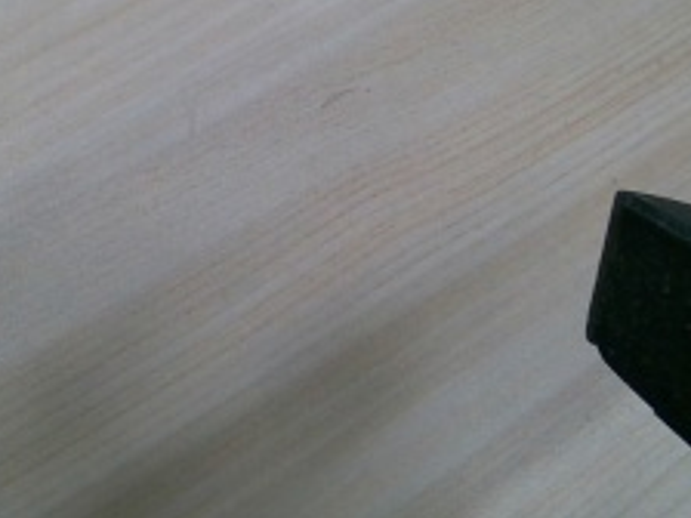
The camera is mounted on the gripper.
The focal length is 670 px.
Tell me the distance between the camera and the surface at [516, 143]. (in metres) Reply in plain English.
Somewhere near 0.15 m.
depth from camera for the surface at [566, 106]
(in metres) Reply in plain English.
About 0.16 m.
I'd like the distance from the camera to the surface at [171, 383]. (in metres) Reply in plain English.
The camera is 0.12 m from the surface at [171, 383].
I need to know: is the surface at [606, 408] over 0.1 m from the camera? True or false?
true
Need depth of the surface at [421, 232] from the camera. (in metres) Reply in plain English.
Its depth is about 0.14 m.
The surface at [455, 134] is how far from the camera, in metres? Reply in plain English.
It's roughly 0.15 m from the lens.
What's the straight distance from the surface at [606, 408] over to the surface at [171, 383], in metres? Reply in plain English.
The distance is about 0.08 m.
